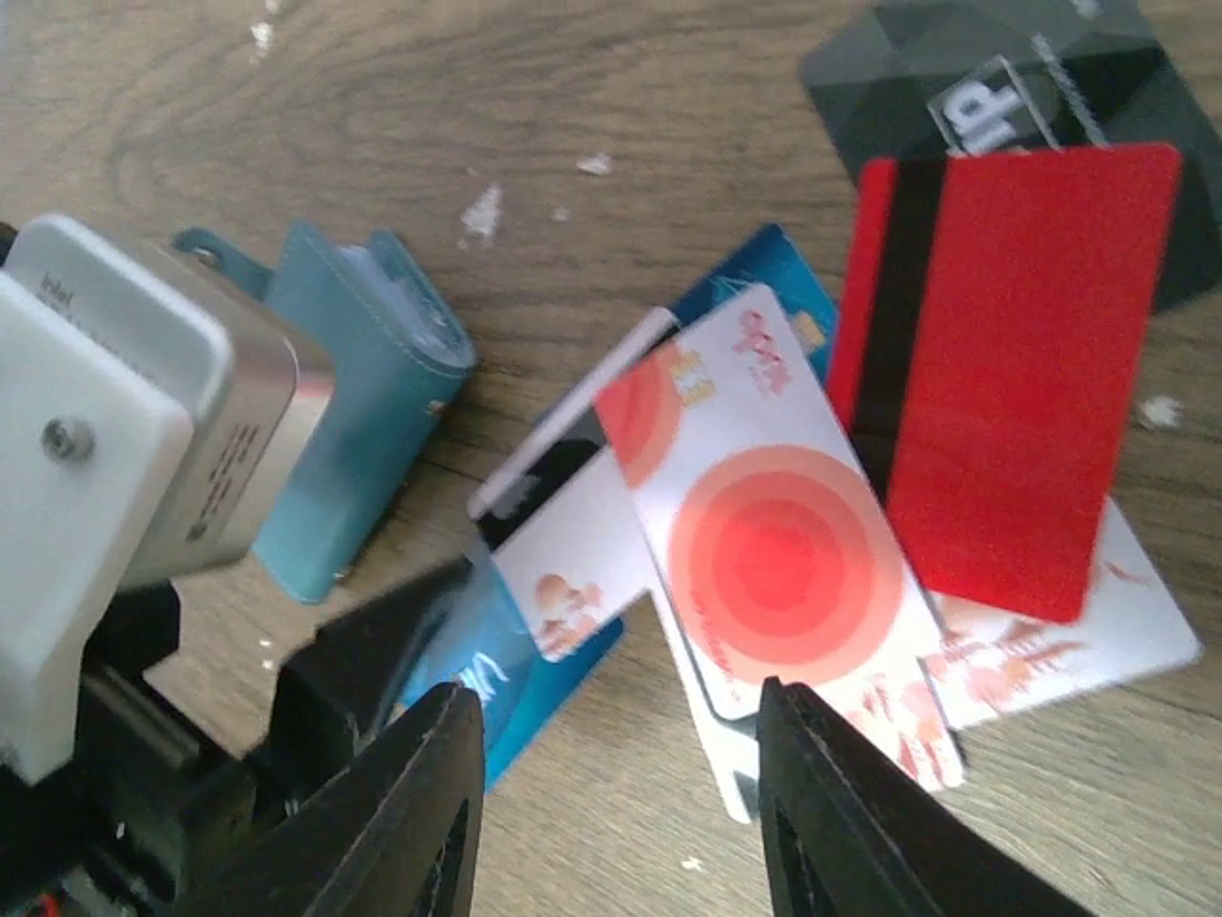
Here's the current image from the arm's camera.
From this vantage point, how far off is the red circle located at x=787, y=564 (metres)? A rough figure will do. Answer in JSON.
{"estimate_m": 0.16}
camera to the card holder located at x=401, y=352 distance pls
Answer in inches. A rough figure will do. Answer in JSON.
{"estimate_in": 8}
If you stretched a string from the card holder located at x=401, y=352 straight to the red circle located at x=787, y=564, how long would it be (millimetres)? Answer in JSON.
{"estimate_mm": 119}
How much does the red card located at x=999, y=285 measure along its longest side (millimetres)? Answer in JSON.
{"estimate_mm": 84}
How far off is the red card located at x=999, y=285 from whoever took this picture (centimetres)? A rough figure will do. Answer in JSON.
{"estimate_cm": 14}
